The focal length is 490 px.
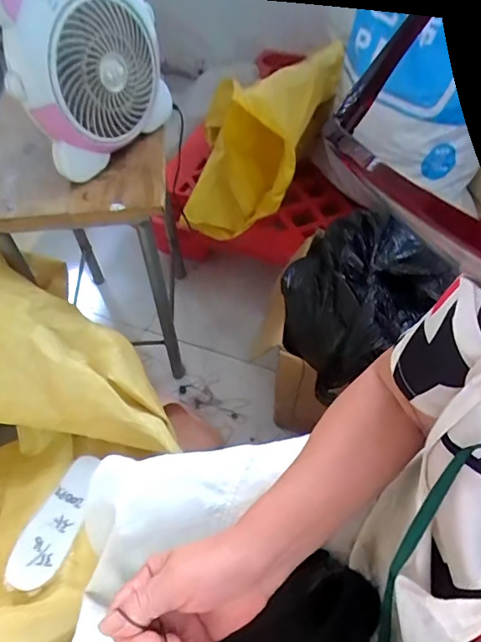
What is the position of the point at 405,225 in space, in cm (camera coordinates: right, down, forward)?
(28.0, -16.3, 83.9)

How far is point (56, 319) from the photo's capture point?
75.8 cm

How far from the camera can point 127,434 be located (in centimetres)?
76.8

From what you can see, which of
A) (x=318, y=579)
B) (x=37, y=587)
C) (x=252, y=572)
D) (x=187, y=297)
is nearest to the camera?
(x=252, y=572)

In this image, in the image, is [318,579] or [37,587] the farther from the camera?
[37,587]

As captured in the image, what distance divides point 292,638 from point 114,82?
673mm

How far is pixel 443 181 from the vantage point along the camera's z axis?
42.99 inches

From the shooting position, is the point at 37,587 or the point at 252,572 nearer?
the point at 252,572

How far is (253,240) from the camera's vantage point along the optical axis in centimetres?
137.6

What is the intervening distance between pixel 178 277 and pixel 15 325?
594 millimetres

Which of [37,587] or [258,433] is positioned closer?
[37,587]

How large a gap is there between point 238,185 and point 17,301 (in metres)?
0.594

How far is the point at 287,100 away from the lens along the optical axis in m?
0.974

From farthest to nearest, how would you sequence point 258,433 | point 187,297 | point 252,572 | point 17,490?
1. point 187,297
2. point 258,433
3. point 17,490
4. point 252,572

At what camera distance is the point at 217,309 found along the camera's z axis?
136.5cm

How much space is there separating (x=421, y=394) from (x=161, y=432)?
1.583 feet

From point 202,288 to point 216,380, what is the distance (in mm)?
315

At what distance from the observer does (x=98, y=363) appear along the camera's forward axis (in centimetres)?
75.8

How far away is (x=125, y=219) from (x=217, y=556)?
0.540 metres

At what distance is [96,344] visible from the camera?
2.518 ft

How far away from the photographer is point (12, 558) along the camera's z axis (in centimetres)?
69.7

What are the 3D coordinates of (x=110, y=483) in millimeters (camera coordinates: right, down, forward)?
(-137, 170, 518)

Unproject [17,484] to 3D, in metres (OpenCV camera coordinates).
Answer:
(-0.359, 0.264, 0.794)
